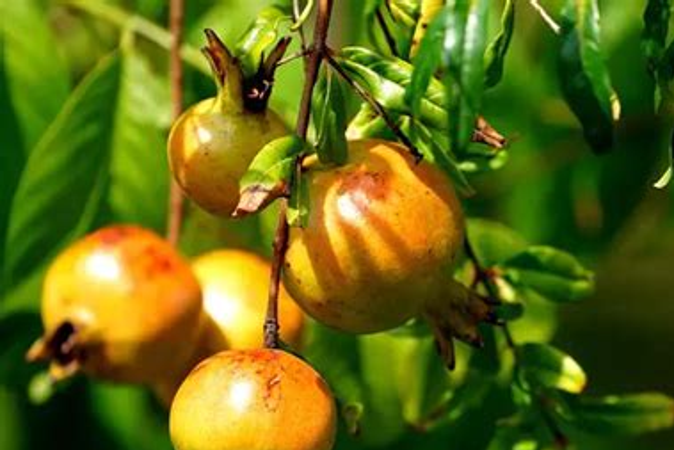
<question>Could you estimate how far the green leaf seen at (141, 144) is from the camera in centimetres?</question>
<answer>103.2 cm</answer>
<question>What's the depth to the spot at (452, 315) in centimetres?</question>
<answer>78.3 cm</answer>
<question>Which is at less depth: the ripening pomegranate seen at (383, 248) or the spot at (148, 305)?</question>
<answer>the ripening pomegranate seen at (383, 248)</answer>
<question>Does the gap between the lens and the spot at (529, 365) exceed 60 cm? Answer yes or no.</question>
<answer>yes</answer>
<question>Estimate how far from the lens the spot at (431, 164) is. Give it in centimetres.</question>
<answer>76.7 cm</answer>
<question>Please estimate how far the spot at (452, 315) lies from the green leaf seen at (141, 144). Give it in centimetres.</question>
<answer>28.4 cm</answer>
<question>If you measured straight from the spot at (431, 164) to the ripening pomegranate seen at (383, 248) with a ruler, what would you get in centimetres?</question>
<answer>3.8 cm</answer>
